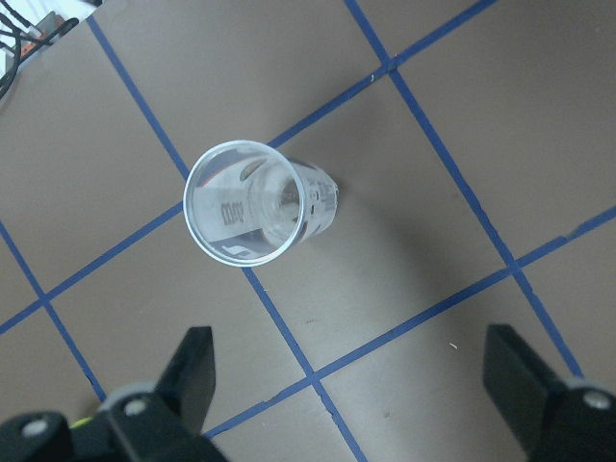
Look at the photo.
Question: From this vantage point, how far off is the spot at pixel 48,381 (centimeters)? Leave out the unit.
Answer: 55.1

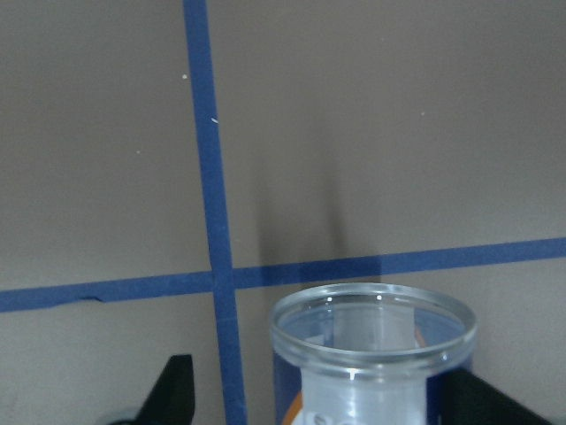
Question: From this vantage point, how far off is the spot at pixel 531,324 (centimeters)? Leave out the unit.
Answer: 20.5

